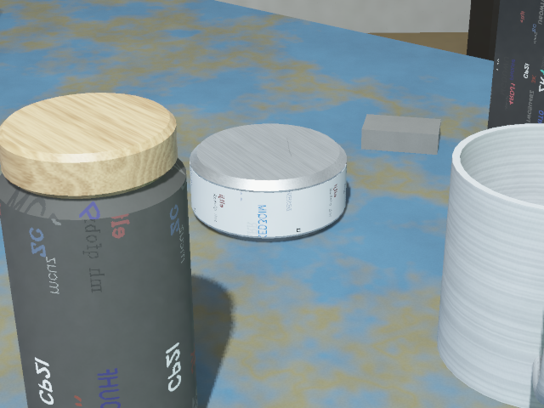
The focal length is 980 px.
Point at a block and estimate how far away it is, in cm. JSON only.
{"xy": [400, 134], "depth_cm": 60.5}
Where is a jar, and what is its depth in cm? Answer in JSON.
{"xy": [99, 252], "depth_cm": 30.4}
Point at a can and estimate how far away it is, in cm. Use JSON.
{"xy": [268, 182], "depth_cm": 49.1}
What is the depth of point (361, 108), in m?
0.679
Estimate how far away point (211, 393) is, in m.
0.393
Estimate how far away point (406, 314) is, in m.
0.444
